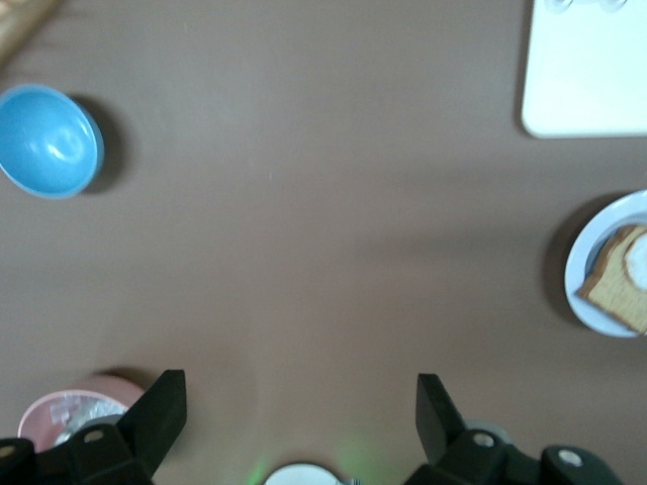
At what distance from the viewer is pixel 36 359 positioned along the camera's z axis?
0.63 m

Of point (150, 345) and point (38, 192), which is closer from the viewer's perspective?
point (38, 192)

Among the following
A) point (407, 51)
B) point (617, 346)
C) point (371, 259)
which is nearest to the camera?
point (407, 51)

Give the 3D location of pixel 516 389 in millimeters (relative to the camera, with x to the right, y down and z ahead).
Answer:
(315, 237, 647)

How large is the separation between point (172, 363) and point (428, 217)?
464 mm

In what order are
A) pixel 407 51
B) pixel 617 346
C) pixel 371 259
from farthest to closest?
pixel 617 346
pixel 371 259
pixel 407 51

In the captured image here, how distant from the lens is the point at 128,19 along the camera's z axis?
0.50 meters

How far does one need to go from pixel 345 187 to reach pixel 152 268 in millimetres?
314

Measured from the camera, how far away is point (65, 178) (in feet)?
1.73

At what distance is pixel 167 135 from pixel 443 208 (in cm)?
40.1

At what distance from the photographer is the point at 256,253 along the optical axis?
1.912ft

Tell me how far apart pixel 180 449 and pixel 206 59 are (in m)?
0.63

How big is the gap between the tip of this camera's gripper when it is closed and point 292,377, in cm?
50.0

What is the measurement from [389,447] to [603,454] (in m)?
0.38

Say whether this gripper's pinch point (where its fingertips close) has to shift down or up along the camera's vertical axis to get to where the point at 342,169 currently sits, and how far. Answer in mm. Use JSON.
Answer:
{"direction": "up", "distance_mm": 171}

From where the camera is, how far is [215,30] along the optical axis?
503 mm

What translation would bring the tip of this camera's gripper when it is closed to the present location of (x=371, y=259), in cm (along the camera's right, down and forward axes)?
(7.7, -4.4, 42.1)

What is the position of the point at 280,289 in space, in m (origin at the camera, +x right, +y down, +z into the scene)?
(-0.070, 0.065, 0.598)

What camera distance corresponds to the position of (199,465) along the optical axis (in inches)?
27.01

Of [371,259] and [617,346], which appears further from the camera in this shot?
[617,346]

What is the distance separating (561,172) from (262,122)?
426 mm

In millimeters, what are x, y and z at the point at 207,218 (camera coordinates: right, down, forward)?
(-173, -41, 568)

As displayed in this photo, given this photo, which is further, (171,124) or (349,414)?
(349,414)

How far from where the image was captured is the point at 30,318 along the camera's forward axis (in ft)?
2.00

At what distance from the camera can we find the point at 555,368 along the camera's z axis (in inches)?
25.07

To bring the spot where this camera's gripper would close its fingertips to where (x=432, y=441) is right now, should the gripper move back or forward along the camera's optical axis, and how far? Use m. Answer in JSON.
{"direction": "back", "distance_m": 0.038}

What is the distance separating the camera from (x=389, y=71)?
0.52m
